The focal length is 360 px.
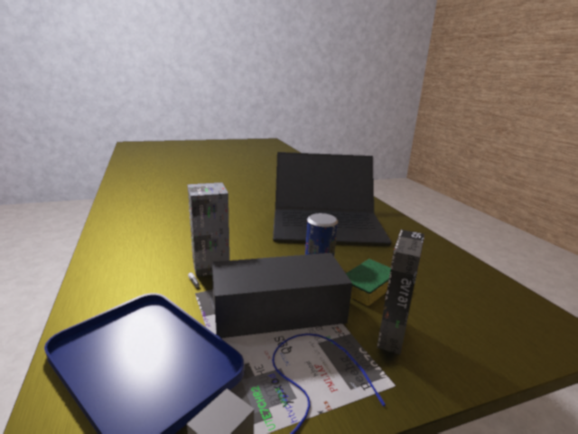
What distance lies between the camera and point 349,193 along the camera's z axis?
114.3 centimetres

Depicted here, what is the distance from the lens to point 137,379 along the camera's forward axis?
51.4 cm

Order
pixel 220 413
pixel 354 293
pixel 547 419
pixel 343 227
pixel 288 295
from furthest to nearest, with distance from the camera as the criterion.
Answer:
1. pixel 547 419
2. pixel 343 227
3. pixel 354 293
4. pixel 288 295
5. pixel 220 413

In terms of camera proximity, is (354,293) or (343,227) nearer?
(354,293)

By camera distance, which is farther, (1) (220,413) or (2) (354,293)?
(2) (354,293)

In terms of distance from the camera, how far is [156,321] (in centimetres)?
63.0

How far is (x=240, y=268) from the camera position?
64.6cm

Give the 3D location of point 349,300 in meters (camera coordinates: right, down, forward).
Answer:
(0.105, 0.146, 0.631)

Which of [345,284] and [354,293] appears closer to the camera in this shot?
[345,284]

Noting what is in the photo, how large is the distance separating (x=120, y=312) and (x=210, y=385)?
244 mm

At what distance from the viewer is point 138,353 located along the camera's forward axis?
0.558 metres

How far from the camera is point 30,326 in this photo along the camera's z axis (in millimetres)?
1696

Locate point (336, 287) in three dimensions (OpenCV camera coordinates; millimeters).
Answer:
(81, 121, 615)

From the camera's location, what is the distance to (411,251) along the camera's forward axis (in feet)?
1.738

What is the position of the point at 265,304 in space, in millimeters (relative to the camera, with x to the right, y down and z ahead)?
(-39, 143, 594)

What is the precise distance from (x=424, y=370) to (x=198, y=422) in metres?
0.347

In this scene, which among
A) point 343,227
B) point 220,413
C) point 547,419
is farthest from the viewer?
point 547,419

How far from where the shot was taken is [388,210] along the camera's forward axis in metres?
1.195

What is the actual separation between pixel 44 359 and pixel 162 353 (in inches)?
6.79

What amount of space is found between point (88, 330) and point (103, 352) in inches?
2.61

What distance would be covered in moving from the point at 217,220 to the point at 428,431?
50.5 centimetres

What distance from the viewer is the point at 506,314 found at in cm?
69.7

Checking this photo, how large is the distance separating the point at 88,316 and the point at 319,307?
0.410 meters
